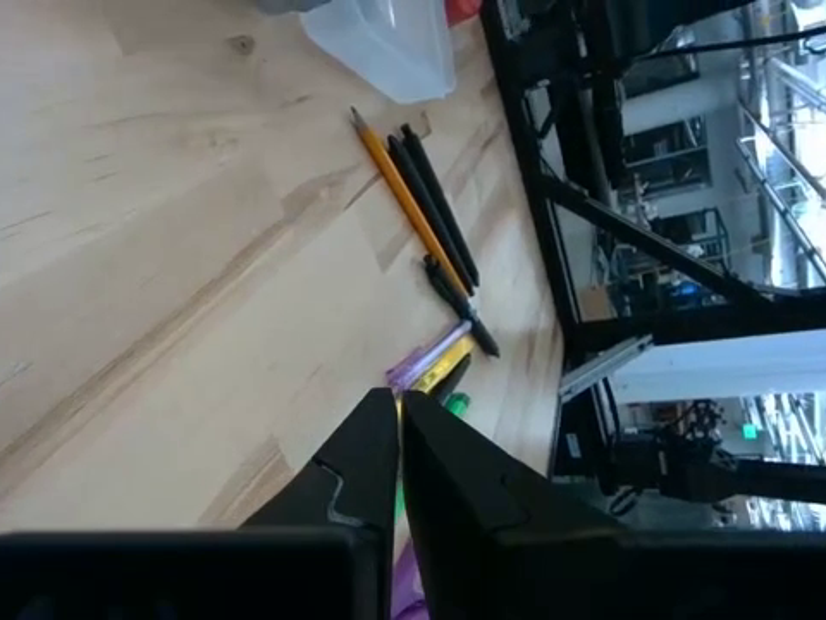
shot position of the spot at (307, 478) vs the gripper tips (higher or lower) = lower
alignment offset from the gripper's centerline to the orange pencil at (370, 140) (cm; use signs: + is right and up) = (0.2, 4.1)
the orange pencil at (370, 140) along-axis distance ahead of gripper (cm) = 22.3
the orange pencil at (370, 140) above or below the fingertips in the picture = above
